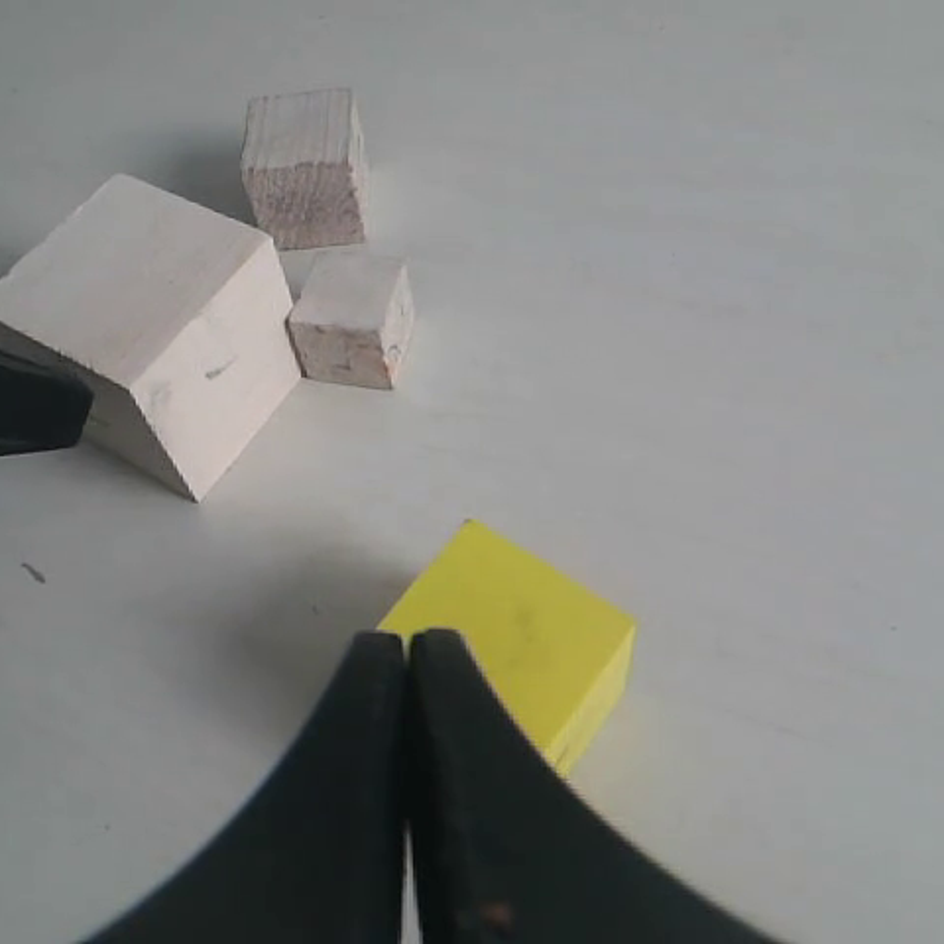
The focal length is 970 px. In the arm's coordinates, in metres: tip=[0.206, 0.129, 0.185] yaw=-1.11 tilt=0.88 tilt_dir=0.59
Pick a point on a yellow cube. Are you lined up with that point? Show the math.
Yellow cube: at (551, 648)
Going straight down, the gripper lands at: (487, 873)
Offset right in the image ≈ 0.024 m
Offset up in the image ≈ 0.053 m
Image right, in the arm's axes = (cos(yaw), sin(yaw)) = (cos(-1.11), sin(-1.11)) = (0.445, -0.896)
Image up, in the arm's axes = (-sin(yaw), cos(yaw)) = (0.896, 0.445)
Move = offset right × image right + offset up × image up = 0.024 × (0.445, -0.896) + 0.053 × (0.896, 0.445) = (0.058, 0.002) m
Goal = tip + move = (0.206, 0.129) + (0.058, 0.002) = (0.264, 0.131) m
Length of the move = √(0.058² + 0.002²) = 0.058 m
Lined up (within 0.02 m)? 0.058 ≥ 0.02, so no
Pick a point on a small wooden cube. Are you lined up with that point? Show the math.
Small wooden cube: at (303, 162)
Going straight down, the gripper lands at: (487, 873)
Offset right in the image ≈ -0.066 m
Offset up in the image ≈ 0.277 m
Image right, in the arm's axes = (cos(yaw), sin(yaw)) = (cos(-1.11), sin(-1.11)) = (0.445, -0.896)
Image up, in the arm's axes = (-sin(yaw), cos(yaw)) = (0.896, 0.445)
Move = offset right × image right + offset up × image up = -0.066 × (0.445, -0.896) + 0.277 × (0.896, 0.445) = (0.219, 0.182) m
Goal = tip + move = (0.206, 0.129) + (0.219, 0.182) = (0.425, 0.311) m
Length of the move = √(0.219² + 0.182²) = 0.285 m
Lined up (within 0.02 m)? 0.285 ≥ 0.02, so no
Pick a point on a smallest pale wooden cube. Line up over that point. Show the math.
Smallest pale wooden cube: at (351, 325)
Going straight down, the gripper lands at: (487, 873)
Offset right in the image ≈ -0.043 m
Offset up in the image ≈ 0.194 m
Image right, in the arm's axes = (cos(yaw), sin(yaw)) = (cos(-1.11), sin(-1.11)) = (0.445, -0.896)
Image up, in the arm's axes = (-sin(yaw), cos(yaw)) = (0.896, 0.445)
Move = offset right × image right + offset up × image up = -0.043 × (0.445, -0.896) + 0.194 × (0.896, 0.445) = (0.155, 0.125) m
Goal = tip + move = (0.206, 0.129) + (0.155, 0.125) = (0.361, 0.254) m
Length of the move = √(0.155² + 0.125²) = 0.199 m
Already lined up (within 0.02 m)? 0.199 ≥ 0.02, so no
